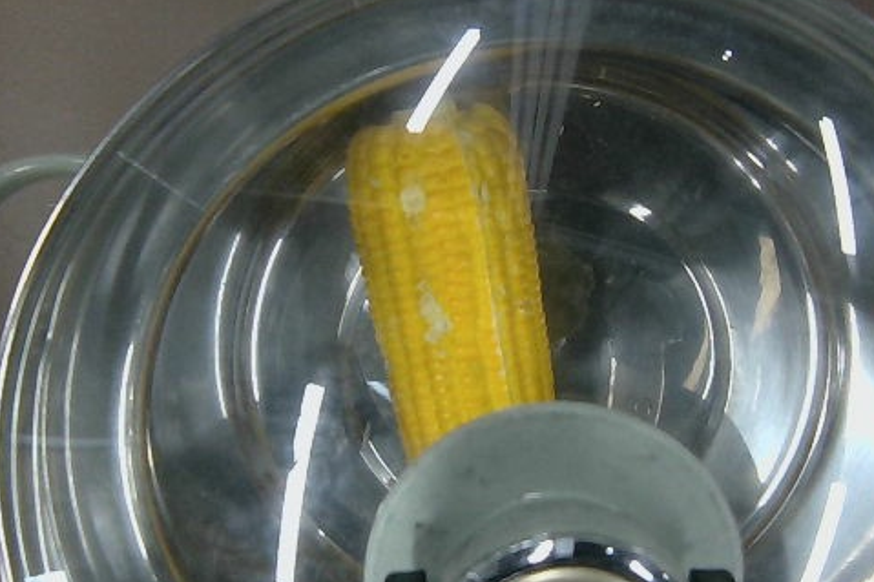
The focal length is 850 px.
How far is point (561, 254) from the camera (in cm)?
28.0
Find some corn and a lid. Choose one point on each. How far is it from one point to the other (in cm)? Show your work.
Corn: pixel (440, 212), depth ≈ 22.7 cm
Lid: pixel (805, 267), depth ≈ 24.9 cm
Offset across the image ≈ 10.7 cm
Depth offset = 24.9 - 22.7 = 2.2 cm
Distance = sqrt(offset across the image^2 + depth offset^2) = sqrt(10.7^2 + 2.2^2) = 10.9 cm
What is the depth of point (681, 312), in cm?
28.4
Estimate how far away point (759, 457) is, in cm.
28.1
